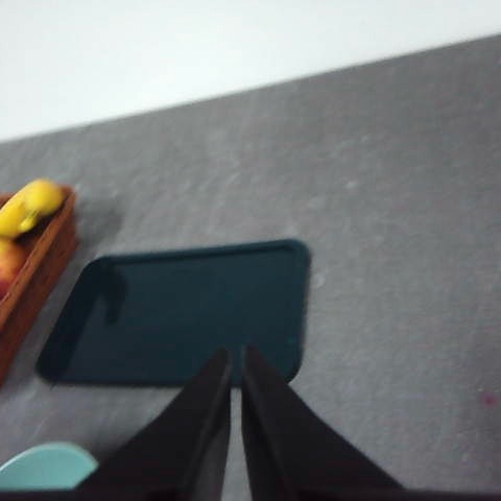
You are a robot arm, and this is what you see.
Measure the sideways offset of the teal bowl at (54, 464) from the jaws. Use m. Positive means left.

0.132

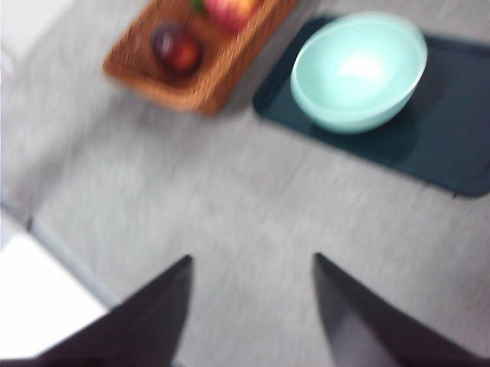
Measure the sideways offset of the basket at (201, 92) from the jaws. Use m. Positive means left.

0.054

